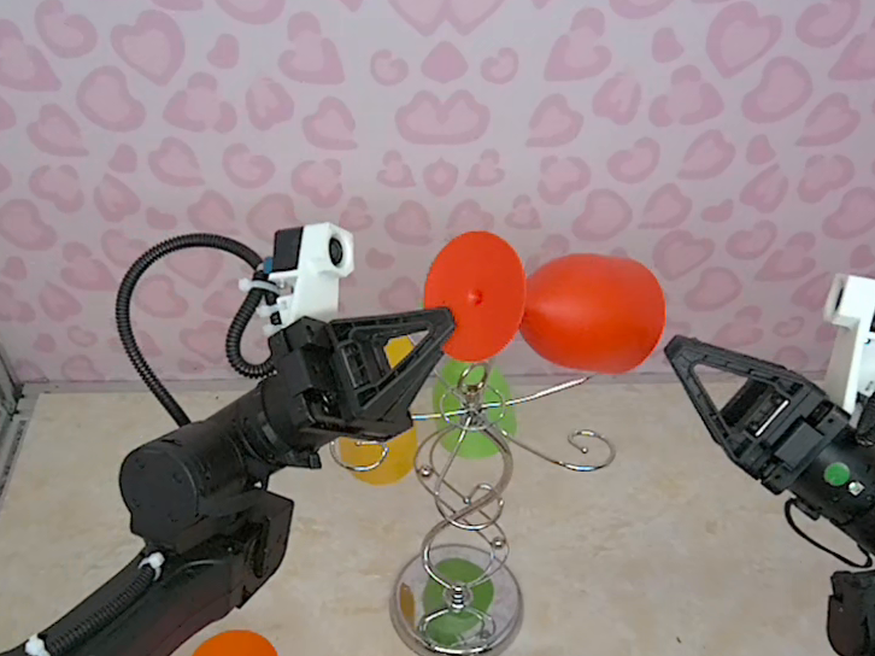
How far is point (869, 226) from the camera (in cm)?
108.2
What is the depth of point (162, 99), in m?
0.957
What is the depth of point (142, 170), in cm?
102.2
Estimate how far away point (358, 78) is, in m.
0.946
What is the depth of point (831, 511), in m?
0.584
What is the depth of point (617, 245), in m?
1.111
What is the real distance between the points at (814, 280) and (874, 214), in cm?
10.3
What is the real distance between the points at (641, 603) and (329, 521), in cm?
37.3
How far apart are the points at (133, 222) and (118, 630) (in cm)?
68.2
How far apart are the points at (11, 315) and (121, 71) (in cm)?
38.9
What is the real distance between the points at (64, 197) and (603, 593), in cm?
76.9
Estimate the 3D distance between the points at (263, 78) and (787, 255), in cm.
66.3
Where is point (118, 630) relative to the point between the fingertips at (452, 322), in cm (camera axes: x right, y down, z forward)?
-19.5, 18.1, -2.0
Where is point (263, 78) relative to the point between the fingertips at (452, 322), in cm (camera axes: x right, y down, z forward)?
-17.1, -31.7, 40.3
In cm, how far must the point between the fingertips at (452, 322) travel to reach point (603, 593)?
57.1
